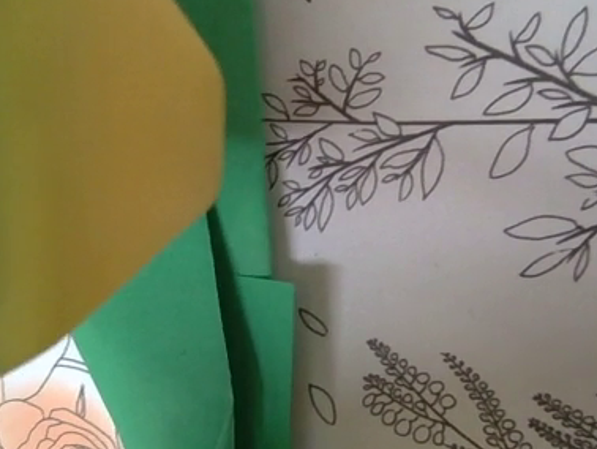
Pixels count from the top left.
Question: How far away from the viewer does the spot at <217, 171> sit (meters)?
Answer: 0.071 m

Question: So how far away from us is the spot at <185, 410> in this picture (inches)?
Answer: 3.6 in

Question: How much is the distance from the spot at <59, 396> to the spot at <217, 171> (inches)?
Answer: 2.4 in

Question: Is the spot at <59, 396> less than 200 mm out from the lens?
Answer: Yep

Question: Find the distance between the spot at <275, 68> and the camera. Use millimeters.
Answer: 92 mm

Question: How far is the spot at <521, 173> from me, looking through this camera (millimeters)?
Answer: 81 mm

